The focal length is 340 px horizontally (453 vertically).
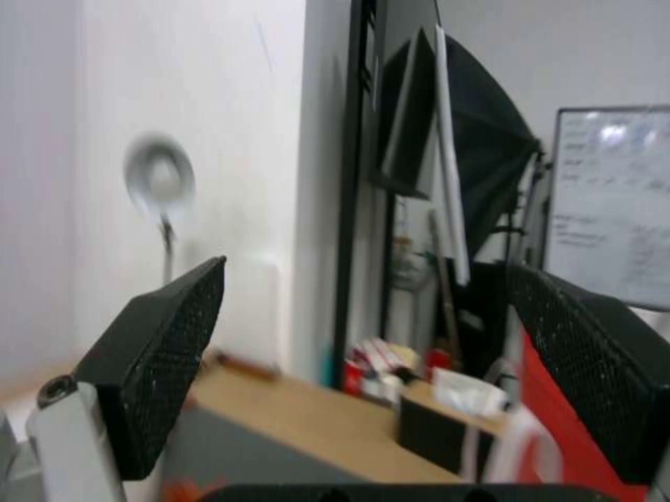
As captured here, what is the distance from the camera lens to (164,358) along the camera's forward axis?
7.9 cm

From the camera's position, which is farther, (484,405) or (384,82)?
(384,82)

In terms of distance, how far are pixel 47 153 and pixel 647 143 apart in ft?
9.510

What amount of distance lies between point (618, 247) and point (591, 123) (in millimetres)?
594

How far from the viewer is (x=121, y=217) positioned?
1116 millimetres

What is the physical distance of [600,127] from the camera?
205.7 cm

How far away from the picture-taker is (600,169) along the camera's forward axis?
2058 mm

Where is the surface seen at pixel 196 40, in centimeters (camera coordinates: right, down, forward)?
(-38.9, -44.6, 94.6)

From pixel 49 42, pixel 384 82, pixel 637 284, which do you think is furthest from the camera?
pixel 637 284

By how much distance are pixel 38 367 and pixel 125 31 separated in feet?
2.962

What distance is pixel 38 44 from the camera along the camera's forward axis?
3.435 feet

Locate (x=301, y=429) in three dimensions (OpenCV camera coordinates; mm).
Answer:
(-68, 270, 687)

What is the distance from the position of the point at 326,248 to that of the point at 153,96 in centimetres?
63.0

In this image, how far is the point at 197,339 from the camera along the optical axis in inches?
3.77

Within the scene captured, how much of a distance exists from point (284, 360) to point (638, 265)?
2250 mm

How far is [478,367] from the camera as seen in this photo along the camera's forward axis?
8.105 feet

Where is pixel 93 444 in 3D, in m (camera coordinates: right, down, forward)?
(-0.043, 0.025, 0.059)

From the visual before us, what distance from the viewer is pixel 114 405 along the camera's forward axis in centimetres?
6.7

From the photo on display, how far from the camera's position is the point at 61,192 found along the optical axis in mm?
1150

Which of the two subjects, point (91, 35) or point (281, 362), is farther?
point (91, 35)

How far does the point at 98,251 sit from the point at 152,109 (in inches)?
17.52

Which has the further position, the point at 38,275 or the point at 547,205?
the point at 547,205

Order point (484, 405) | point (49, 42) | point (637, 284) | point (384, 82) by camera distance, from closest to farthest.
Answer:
point (484, 405), point (384, 82), point (49, 42), point (637, 284)
